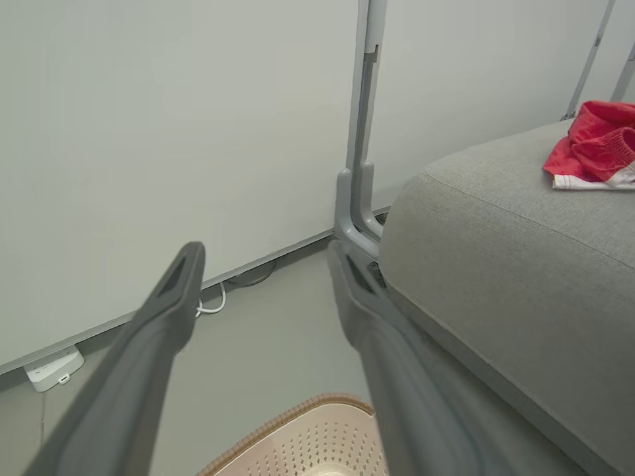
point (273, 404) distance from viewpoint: 56.4 centimeters
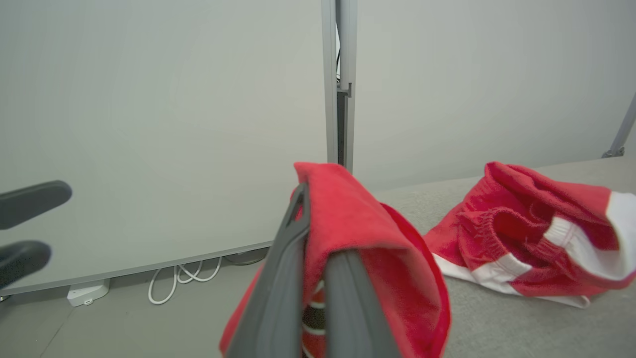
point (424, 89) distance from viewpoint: 62.2 centimeters
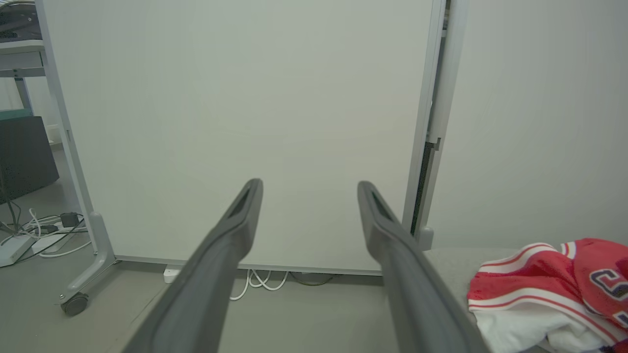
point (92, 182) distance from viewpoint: 71.6 centimeters
